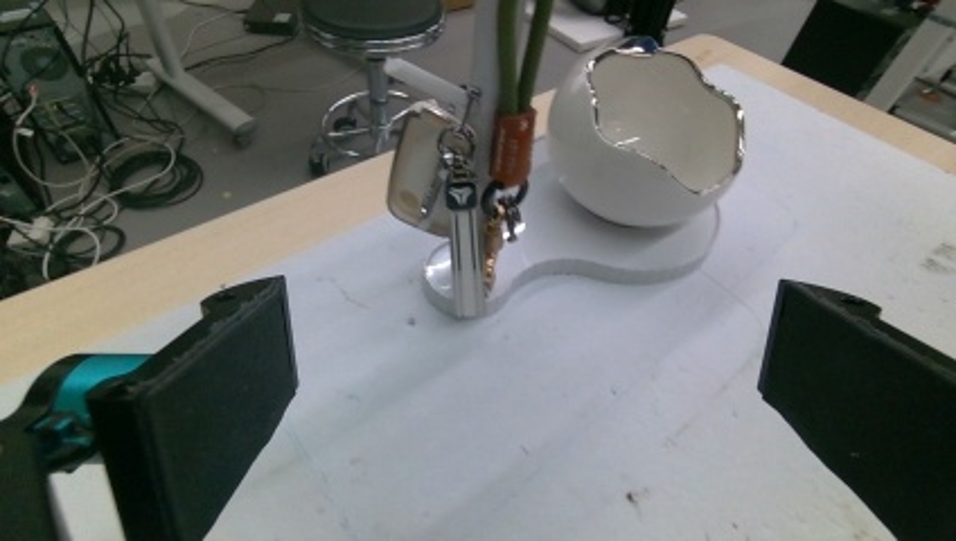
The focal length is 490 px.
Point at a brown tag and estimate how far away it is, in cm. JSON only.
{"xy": [512, 147], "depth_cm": 22.2}
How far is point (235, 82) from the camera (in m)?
1.625
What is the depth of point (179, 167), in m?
1.306
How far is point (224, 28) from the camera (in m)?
1.868
